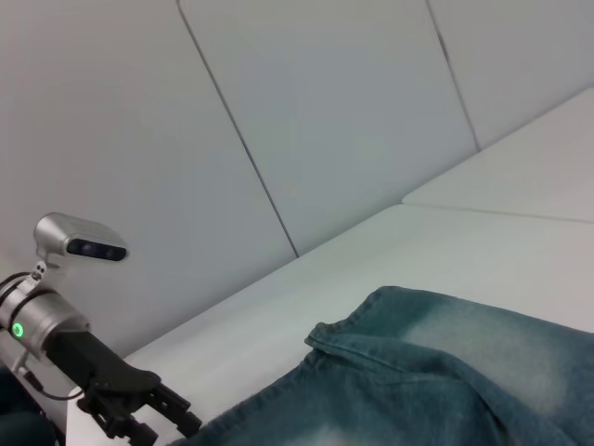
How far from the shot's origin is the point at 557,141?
0.882 meters

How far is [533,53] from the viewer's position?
102.9 cm

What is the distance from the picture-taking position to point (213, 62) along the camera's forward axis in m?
0.831

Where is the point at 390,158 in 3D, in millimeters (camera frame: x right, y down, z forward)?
(150, -112, 957)

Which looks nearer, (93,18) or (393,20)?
(93,18)

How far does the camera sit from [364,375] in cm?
48.3

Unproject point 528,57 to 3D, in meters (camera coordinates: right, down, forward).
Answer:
(0.409, -0.302, 1.027)

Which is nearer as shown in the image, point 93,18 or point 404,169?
point 93,18

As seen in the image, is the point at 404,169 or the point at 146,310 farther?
the point at 404,169

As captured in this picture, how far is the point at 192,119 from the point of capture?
0.832 m

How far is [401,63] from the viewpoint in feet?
3.080

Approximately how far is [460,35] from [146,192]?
0.589m

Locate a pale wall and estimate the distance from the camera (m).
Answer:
(278, 111), 0.878 m

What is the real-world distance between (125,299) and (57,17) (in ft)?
1.309

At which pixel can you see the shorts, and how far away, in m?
(445, 372), 0.415 m

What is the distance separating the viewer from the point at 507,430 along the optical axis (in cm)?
35.4

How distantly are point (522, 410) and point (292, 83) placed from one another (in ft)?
2.110

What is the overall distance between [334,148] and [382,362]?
510 millimetres

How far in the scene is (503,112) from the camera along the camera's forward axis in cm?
102.4
